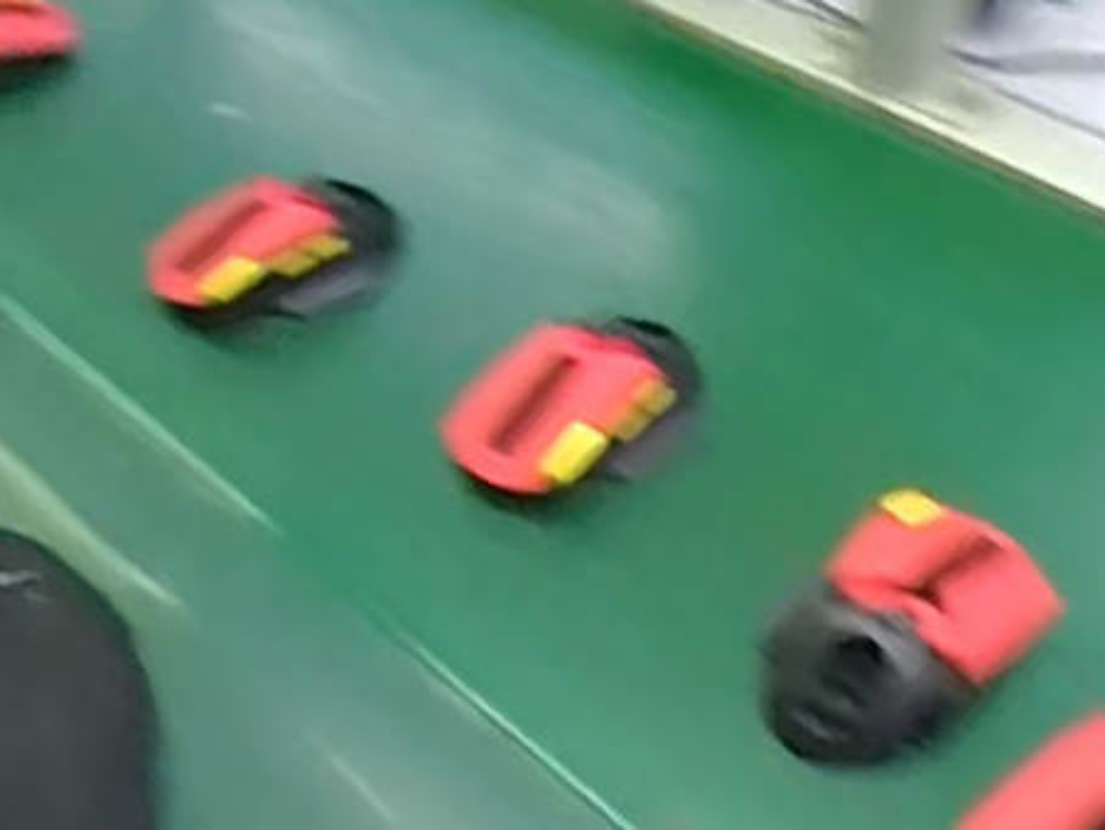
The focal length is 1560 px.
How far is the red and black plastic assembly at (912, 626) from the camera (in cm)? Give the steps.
Opposite edges: (1000, 528), (790, 751)
True size ≈ 10.9 cm
Apparent size = √((1000 - 790)² + (751 - 528)²) = 306 px
Depth = focal length · true size / apparent size = 1560 · 10.9 / 306 = 55.6 cm
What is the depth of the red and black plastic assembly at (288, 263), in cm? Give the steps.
Opposite edges: (145, 266), (400, 232)
True size ≈ 12.0 cm
Apparent size = √((400 - 145)² + (266 - 232)²) = 257 px
Depth = focal length · true size / apparent size = 1560 · 12.0 / 257 = 72.8 cm
